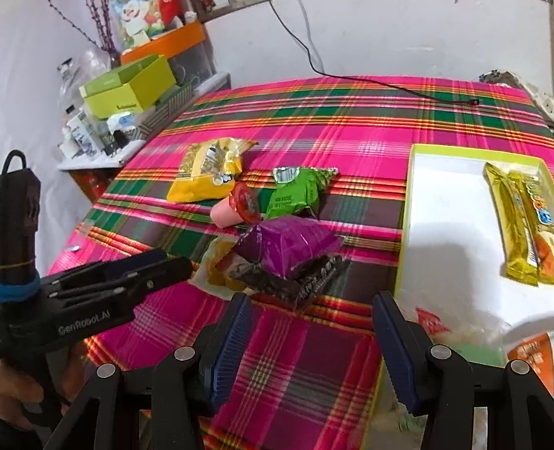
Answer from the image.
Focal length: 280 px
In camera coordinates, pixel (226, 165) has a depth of 345 millimetres.
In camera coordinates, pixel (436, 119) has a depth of 328 millimetres.
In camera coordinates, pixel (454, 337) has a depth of 111 millimetres.
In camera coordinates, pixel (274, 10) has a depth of 628 millimetres.
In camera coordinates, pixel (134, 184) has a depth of 457 millimetres.
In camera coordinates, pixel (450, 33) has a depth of 462 millimetres.
